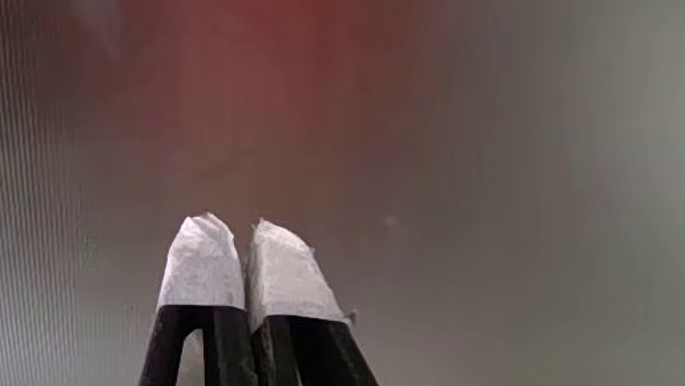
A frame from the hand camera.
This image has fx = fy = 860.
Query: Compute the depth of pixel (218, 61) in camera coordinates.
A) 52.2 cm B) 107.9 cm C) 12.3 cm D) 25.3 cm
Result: D
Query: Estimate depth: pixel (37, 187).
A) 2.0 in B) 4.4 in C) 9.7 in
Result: C
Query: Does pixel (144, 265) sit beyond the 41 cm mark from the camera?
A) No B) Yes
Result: A
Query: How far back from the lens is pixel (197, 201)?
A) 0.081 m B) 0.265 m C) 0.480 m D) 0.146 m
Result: B
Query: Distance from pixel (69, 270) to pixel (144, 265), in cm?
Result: 2.4 cm.
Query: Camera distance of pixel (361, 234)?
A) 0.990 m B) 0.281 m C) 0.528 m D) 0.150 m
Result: B
